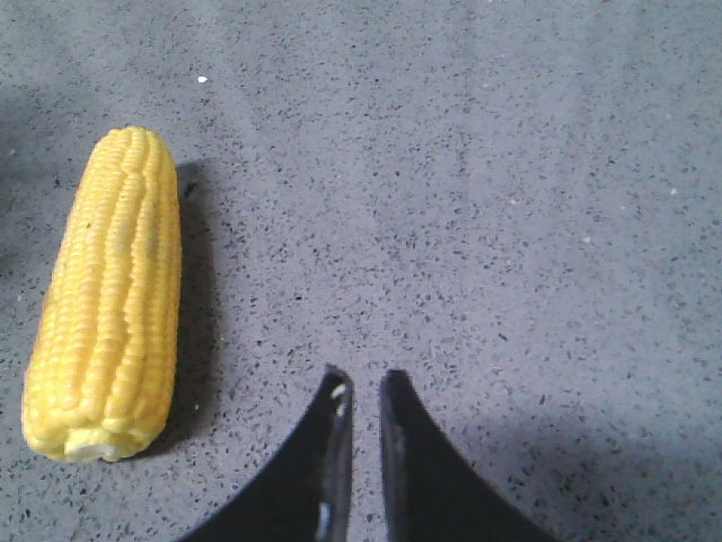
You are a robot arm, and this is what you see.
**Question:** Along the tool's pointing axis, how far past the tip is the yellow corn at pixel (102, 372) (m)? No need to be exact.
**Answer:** about 0.06 m

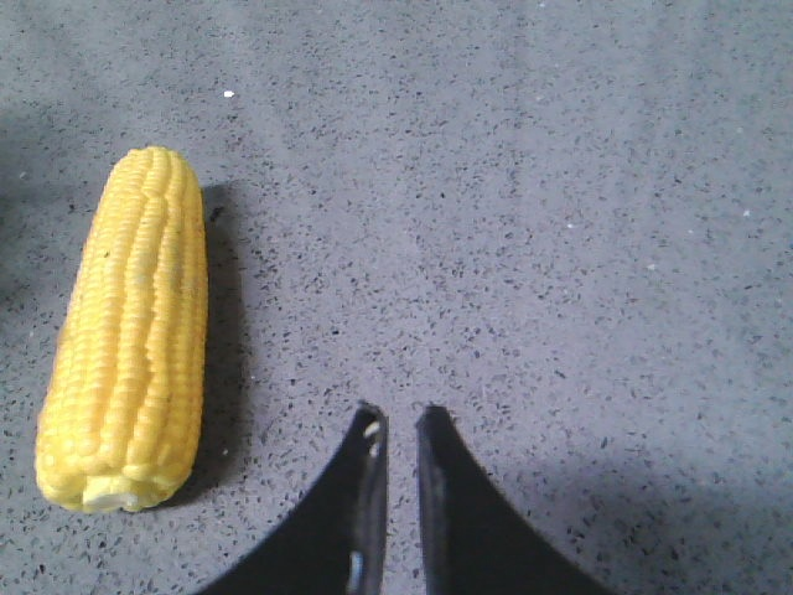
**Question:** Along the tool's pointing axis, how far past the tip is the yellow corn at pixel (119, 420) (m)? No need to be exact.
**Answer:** about 0.06 m

